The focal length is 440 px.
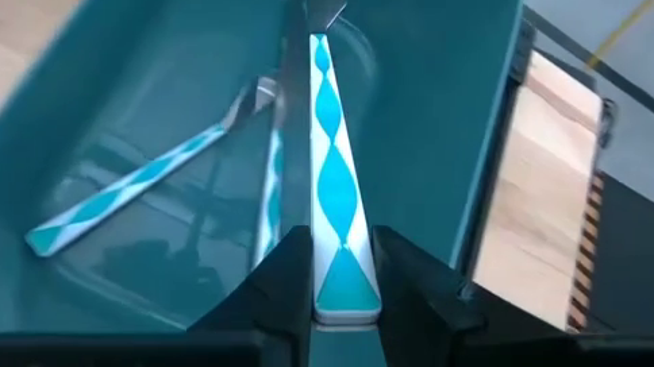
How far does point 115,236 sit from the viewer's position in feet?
0.765

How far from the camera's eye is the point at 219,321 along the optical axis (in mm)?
60

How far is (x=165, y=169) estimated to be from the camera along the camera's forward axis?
0.814 feet

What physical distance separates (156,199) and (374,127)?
150mm

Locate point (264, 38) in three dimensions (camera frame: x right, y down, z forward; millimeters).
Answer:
(-43, -99, 292)

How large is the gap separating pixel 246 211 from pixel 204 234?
0.029 meters

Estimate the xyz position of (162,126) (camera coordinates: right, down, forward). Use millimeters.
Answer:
(-99, -35, 255)

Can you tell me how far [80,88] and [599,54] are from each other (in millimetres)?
1943

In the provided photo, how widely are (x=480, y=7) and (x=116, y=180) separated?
229 millimetres

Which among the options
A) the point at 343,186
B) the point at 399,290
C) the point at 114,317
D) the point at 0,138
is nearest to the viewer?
the point at 399,290

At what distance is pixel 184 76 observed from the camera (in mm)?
266

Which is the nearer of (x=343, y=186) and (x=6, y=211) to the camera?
(x=343, y=186)

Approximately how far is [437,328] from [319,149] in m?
0.066

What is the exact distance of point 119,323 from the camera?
0.225m

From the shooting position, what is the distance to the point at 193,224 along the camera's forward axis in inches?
9.92

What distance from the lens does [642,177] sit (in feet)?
5.160

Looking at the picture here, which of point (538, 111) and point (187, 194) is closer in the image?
point (187, 194)

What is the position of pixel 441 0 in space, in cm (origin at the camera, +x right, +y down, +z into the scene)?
(7.0, -11.3, 26.9)

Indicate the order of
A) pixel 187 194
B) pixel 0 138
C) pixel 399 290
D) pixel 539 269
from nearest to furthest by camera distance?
1. pixel 399 290
2. pixel 0 138
3. pixel 187 194
4. pixel 539 269

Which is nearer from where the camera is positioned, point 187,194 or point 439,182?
point 439,182

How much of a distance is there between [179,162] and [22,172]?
8.1 centimetres

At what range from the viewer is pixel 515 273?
13.47 inches

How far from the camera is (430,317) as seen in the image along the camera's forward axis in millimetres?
68
